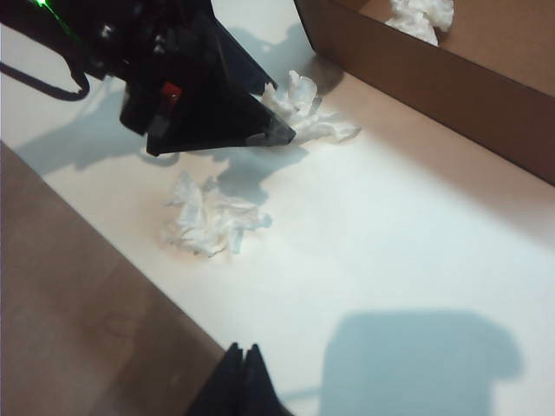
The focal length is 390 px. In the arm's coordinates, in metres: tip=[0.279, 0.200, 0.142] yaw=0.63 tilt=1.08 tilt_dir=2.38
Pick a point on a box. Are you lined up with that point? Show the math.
Box: at (484, 84)
Where the gripper would land if lowered vertically: (343, 394)
Error right in the image ≈ 0.083 m
Error up in the image ≈ 0.126 m
Image right, in the arm's axes = (cos(yaw), sin(yaw)) = (cos(0.63), sin(0.63)) = (0.808, 0.589)
Image up, in the arm's axes = (-sin(yaw), cos(yaw)) = (-0.589, 0.808)
Move = error right · image right + error up · image up = 0.083 · (0.808, 0.589) + 0.126 · (-0.589, 0.808) = (-0.007, 0.151) m
New position = tip + move = (0.279, 0.200) + (-0.007, 0.151) = (0.272, 0.351) m
Length of the move = √((-0.007)² + 0.151²) = 0.151 m
Lined up (within 0.02 m)? 0.151 ≥ 0.02, so no
